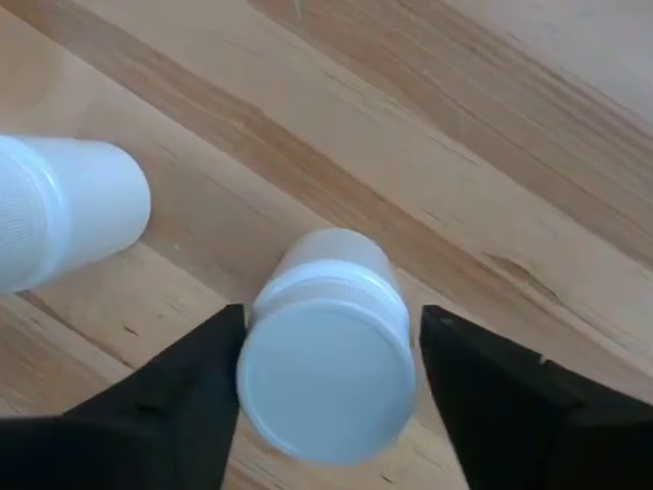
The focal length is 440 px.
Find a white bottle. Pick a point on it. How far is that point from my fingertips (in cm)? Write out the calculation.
Where the fingertips would meet: pixel (339, 320), depth ≈ 10.9 cm
White bottle: pixel (325, 339), depth ≈ 8.2 cm
Forward = object depth - fingertip depth = 8.2 - 10.9 = -2.7 cm
Right of the fingertips ≈ -0.5 cm
Down from the fingertips ≈ -0.1 cm
Total distance = sqrt(forward^2 + right^2 + down^2) = sqrt((-2.7)^2 + (-0.5)^2 + (-0.1)^2) = 2.7 cm
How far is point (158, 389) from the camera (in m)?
0.064
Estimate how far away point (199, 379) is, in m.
0.069
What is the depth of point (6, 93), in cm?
15.3
